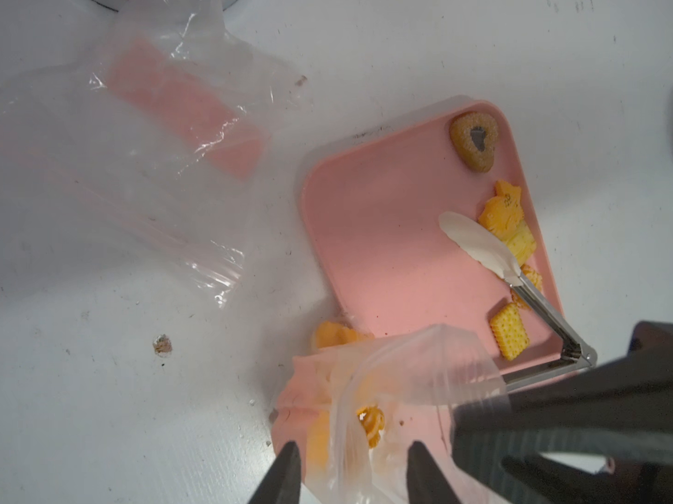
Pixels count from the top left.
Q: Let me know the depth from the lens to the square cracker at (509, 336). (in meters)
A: I'd say 0.283 meters.
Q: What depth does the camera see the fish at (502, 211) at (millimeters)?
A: About 266 millimeters.
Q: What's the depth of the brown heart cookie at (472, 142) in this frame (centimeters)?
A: 24.4 centimeters or so.
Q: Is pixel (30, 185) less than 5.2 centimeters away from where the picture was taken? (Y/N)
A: N
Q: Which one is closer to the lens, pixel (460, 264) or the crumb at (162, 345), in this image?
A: It's the crumb at (162, 345).
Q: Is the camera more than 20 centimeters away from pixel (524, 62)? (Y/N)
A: Y
